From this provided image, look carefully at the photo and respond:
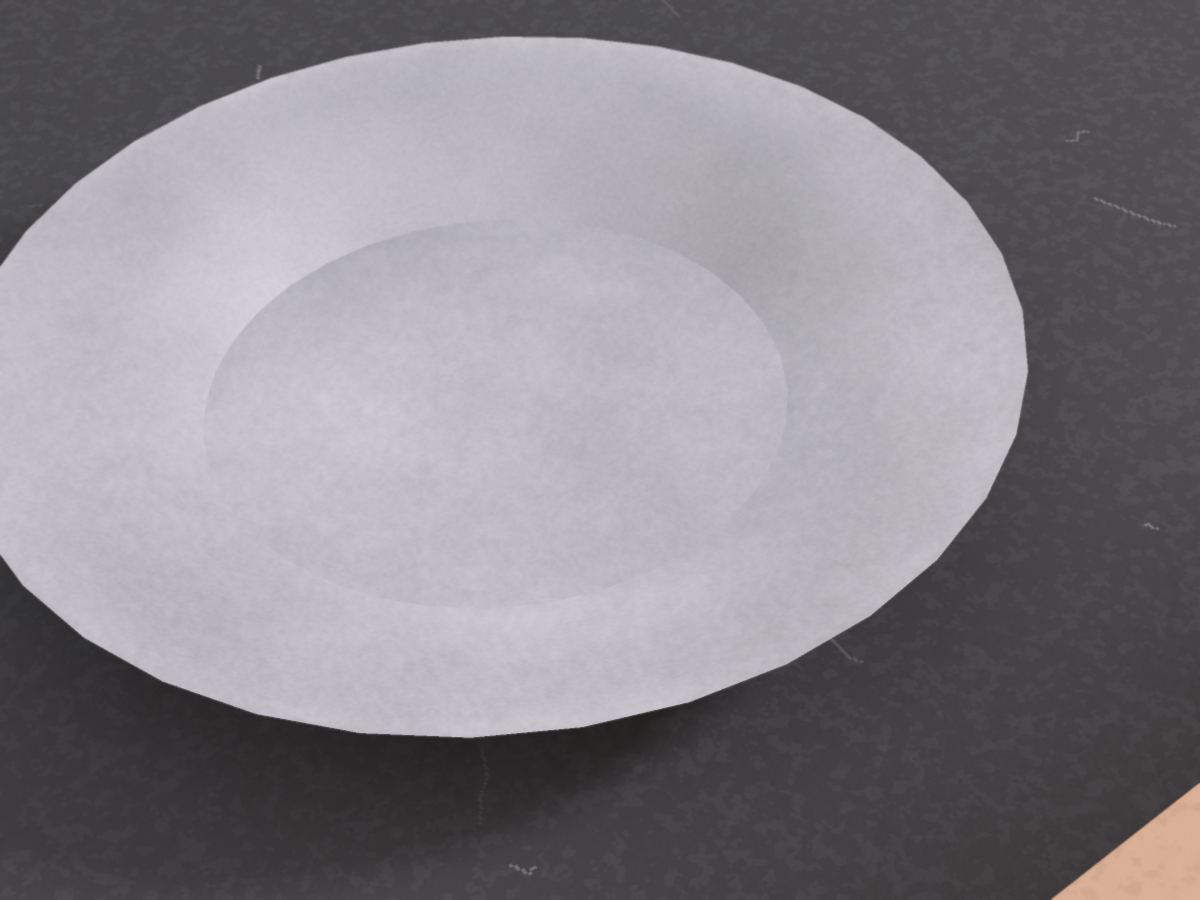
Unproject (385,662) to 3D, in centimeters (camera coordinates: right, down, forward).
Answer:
(-2.9, 2.9, 30.9)

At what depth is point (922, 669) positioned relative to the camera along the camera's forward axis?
0.322 m

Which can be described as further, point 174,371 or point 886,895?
point 174,371

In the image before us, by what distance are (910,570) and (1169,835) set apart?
160 mm

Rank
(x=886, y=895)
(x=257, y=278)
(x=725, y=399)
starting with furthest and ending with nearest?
1. (x=257, y=278)
2. (x=725, y=399)
3. (x=886, y=895)

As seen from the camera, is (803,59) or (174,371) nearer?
(174,371)

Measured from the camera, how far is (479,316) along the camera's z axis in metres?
0.377

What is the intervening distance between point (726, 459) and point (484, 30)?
138 millimetres

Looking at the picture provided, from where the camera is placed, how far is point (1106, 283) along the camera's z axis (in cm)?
38.4

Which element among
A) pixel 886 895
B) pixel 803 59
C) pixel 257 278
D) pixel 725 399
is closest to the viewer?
pixel 886 895

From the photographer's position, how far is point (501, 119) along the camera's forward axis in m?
0.405

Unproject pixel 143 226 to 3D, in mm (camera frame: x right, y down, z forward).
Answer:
(-78, -38, 382)

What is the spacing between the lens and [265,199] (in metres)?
0.392

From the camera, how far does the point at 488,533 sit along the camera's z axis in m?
0.339

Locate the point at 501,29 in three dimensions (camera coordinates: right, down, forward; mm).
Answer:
(-20, -84, 450)

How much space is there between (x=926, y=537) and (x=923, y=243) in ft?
0.232

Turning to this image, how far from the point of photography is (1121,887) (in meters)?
0.149

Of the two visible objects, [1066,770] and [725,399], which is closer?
[1066,770]

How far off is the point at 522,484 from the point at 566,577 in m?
0.021

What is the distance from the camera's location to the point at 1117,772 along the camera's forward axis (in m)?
0.307

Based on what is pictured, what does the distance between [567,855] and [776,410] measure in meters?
0.089

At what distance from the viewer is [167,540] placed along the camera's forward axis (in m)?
0.332

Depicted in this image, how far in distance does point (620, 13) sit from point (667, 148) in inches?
2.56
